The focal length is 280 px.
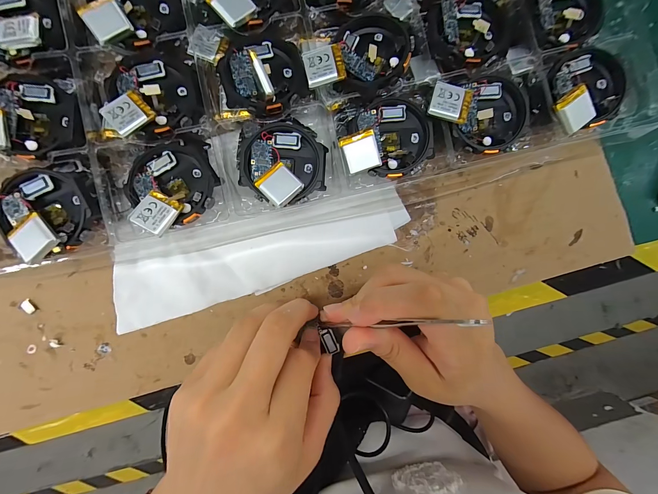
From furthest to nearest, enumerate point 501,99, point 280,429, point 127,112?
point 501,99
point 127,112
point 280,429

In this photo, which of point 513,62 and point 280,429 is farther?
point 513,62

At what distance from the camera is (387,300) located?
12.7 centimetres

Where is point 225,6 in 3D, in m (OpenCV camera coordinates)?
(-0.062, -0.144, 0.171)

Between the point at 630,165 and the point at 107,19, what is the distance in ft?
1.253

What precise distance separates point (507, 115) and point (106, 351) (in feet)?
1.036

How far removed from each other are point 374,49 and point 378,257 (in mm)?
133

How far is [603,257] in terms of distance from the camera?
8.50 inches

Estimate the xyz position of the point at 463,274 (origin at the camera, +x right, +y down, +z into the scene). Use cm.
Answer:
(10.0, 2.1, 21.0)

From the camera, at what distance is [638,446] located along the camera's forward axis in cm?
75.3

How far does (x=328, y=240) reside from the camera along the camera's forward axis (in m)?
0.206

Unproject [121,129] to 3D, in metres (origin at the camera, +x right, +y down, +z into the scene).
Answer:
(-0.120, -0.068, 0.164)

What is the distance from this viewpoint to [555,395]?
1.016 m

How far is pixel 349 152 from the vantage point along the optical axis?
0.572 feet

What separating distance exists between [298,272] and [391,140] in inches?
4.33

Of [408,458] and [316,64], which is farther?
[408,458]

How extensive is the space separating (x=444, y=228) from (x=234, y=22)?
19.3 centimetres

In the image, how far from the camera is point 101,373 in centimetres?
19.5

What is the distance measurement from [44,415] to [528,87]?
396mm

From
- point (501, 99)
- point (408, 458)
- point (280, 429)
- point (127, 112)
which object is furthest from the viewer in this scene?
point (408, 458)

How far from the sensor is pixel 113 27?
0.169 metres

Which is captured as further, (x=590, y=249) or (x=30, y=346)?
(x=590, y=249)

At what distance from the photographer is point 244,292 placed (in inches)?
7.94
